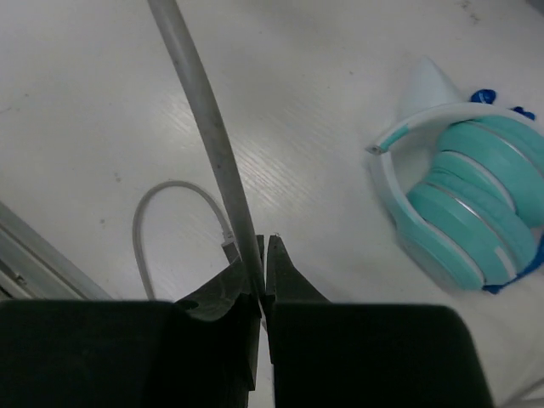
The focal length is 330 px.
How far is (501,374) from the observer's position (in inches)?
10.27

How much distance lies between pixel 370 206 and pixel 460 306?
0.354 feet

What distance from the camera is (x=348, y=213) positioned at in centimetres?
27.8

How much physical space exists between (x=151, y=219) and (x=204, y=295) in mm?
225

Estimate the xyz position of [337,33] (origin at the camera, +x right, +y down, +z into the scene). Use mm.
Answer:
(50, -147, 290)

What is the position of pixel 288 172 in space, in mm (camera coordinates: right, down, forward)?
(8, -25, 283)

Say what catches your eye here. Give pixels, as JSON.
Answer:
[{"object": "cable", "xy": [204, 118]}]

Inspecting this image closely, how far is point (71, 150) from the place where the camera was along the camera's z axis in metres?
0.297

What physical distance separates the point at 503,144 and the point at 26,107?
1.270 feet

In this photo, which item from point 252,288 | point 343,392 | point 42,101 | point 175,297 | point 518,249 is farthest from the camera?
point 42,101

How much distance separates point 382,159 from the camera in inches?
8.65

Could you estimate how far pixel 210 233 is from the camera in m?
0.284

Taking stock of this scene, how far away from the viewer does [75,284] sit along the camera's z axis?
0.945 ft

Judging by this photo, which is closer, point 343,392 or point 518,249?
point 343,392

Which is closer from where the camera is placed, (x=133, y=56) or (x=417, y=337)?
(x=417, y=337)

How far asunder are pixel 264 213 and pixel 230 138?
72 millimetres

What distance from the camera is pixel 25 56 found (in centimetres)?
30.7

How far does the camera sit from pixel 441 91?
0.226 metres
